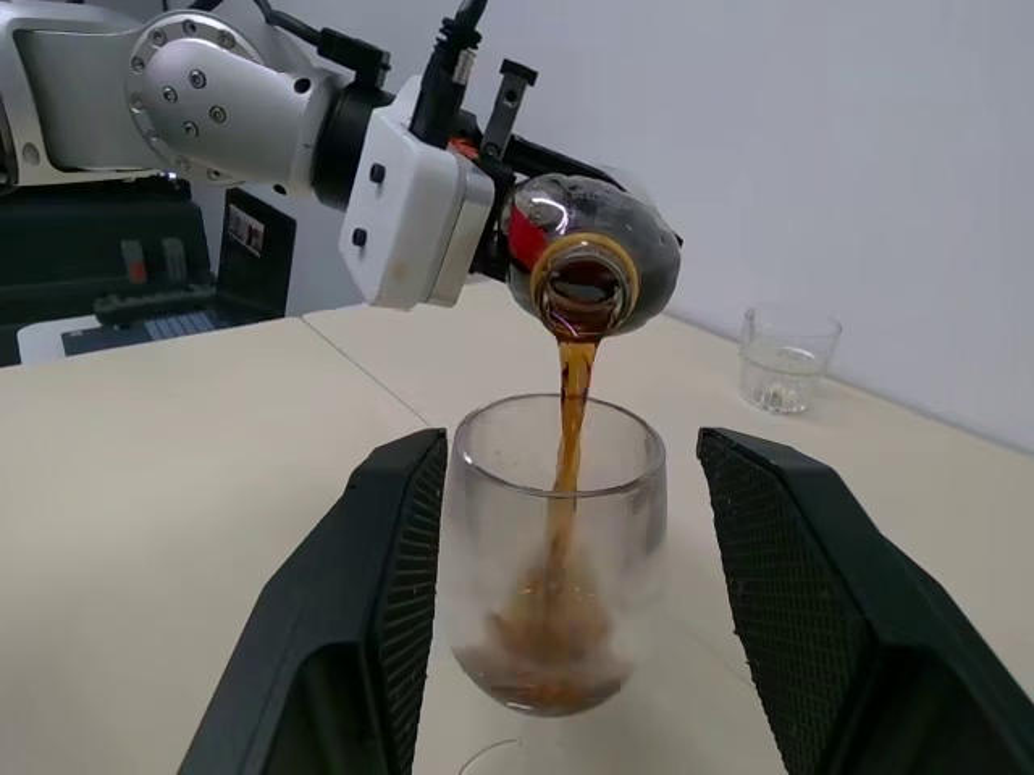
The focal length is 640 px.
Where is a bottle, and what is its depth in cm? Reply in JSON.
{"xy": [593, 254], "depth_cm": 17.3}
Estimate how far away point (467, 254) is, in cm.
19.1
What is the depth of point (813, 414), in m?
0.594
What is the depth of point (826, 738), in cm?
6.5
